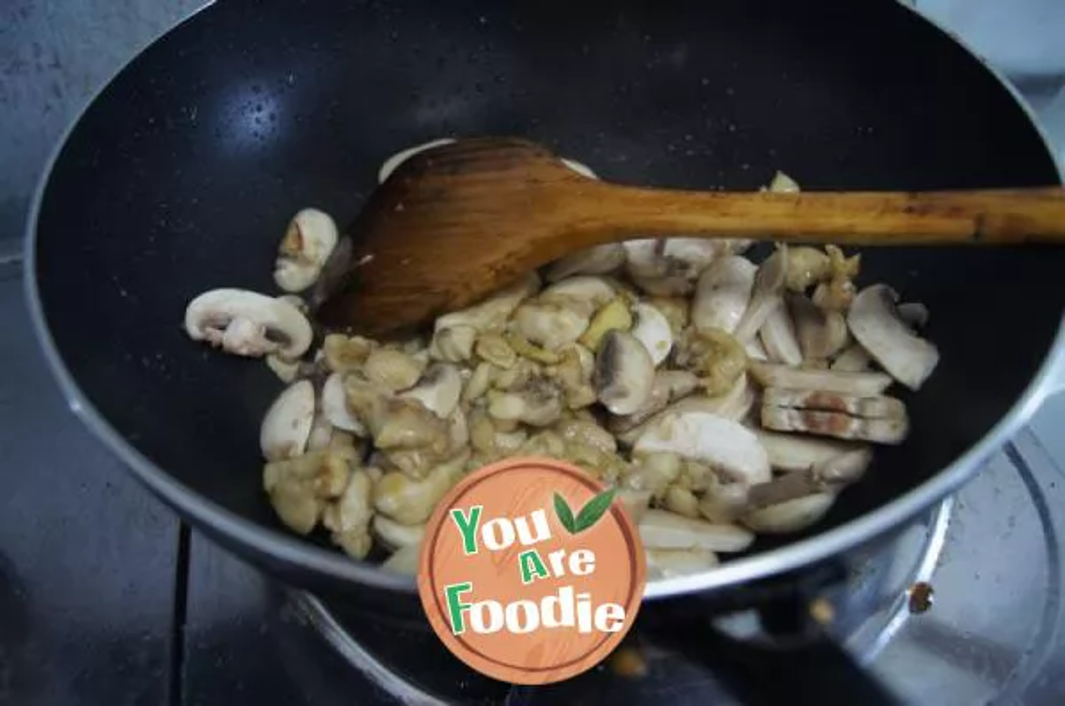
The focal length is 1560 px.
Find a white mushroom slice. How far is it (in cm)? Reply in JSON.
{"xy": [819, 380], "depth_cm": 44.3}
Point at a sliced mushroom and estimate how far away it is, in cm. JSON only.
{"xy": [836, 424], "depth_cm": 42.7}
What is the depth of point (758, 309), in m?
0.46
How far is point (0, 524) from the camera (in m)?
0.46
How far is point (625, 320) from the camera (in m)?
0.46
